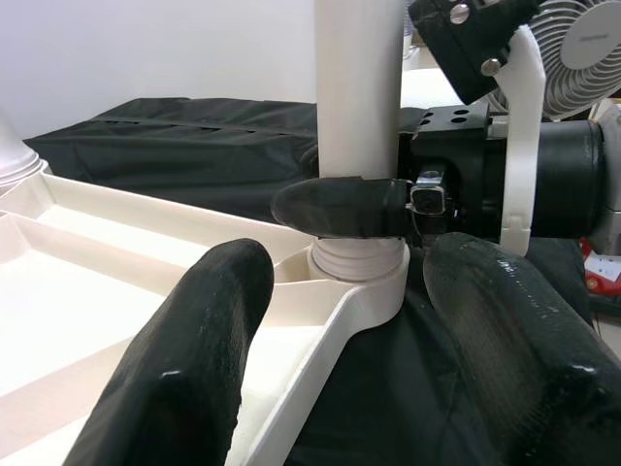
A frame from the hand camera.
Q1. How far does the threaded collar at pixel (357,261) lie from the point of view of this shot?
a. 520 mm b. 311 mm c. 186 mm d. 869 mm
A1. c. 186 mm

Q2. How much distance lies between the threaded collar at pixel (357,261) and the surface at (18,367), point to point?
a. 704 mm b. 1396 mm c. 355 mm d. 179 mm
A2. d. 179 mm

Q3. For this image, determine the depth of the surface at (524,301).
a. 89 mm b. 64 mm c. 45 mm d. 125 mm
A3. b. 64 mm

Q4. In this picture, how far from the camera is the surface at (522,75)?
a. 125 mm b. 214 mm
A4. a. 125 mm

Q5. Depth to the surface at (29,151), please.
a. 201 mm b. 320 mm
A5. b. 320 mm

